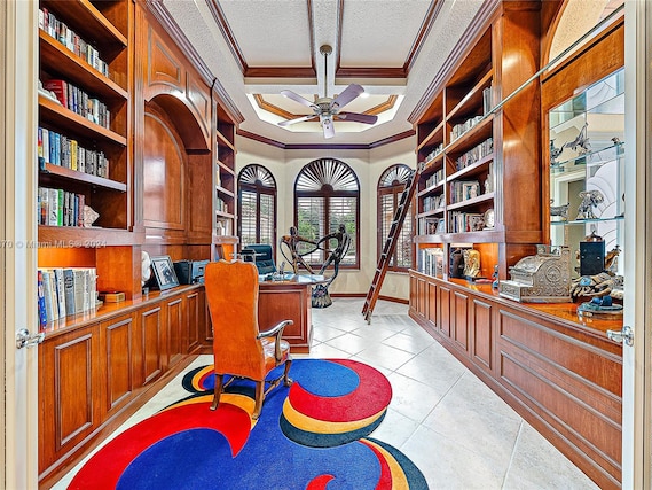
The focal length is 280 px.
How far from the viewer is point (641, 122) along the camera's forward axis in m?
1.08

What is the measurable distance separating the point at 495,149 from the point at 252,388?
3.30m

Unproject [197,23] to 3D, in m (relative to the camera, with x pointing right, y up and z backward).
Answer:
(-1.33, 2.29, -2.95)

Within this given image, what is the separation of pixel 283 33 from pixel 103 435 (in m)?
4.24

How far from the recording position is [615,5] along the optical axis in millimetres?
2513

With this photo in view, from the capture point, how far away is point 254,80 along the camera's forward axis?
164 inches

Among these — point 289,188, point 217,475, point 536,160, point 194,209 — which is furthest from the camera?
point 289,188

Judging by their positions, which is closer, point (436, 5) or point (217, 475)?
point (217, 475)

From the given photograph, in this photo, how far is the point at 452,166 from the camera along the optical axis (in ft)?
13.4

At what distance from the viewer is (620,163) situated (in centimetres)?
216

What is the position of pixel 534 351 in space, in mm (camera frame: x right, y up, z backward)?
(1540, -786, -2087)

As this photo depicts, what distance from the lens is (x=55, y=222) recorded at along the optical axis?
6.17 feet

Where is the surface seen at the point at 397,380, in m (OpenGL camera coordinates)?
(0.71, -1.34, -2.81)

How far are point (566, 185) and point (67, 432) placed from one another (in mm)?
4121

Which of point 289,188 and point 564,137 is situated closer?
point 564,137

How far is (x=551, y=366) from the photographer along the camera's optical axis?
193 centimetres

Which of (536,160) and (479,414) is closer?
(479,414)

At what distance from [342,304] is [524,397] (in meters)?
4.27

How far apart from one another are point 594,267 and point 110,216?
12.5ft

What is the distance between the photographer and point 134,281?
94.7 inches

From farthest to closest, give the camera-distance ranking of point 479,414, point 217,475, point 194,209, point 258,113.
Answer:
point 258,113 → point 194,209 → point 479,414 → point 217,475

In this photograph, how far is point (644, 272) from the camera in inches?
42.3

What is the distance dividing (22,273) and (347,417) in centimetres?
213
